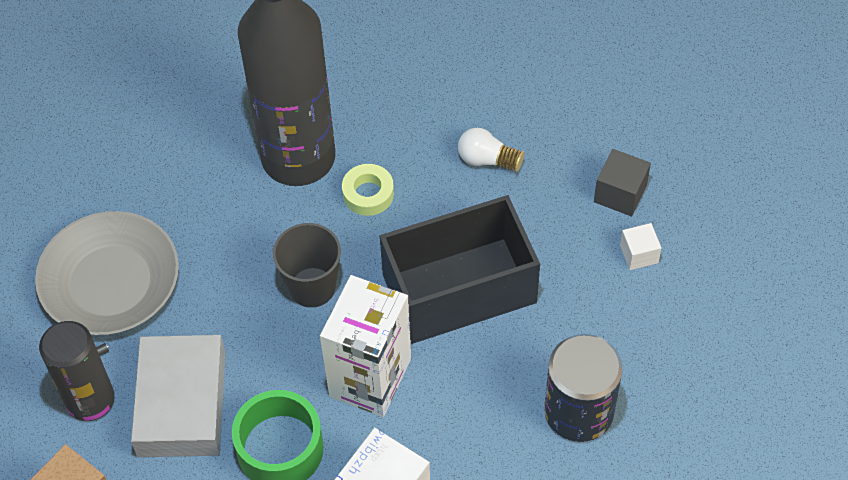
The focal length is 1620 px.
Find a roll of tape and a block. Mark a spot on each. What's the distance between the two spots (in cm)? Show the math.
Roll of tape: pixel (271, 409), depth ~ 170.6 cm
Block: pixel (622, 182), depth ~ 181.3 cm
Difference in the image plane ~ 45.3 cm
Depth difference = 181.3 - 170.6 = 10.7 cm
Total distance = sqrt(difference in the image plane**2 + depth difference**2) = sqrt(45.3**2 + 10.7**2) = 46.5 cm
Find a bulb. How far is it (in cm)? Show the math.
Position in the image: (487, 150)
Edge pixels: (458, 144), (523, 153)
Apparent size = sqrt((523 - 458)**2 + (153 - 144)**2) = 66 px
Actual size ~ 7.6 cm
Distance from the camera = focal length * actual size / apparent size = 1620 * 7.6 / 66 = 186.5 cm
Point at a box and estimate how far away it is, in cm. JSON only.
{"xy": [366, 345], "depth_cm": 160.6}
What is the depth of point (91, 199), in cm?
187.1
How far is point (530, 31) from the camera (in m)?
1.987
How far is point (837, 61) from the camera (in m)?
1.954
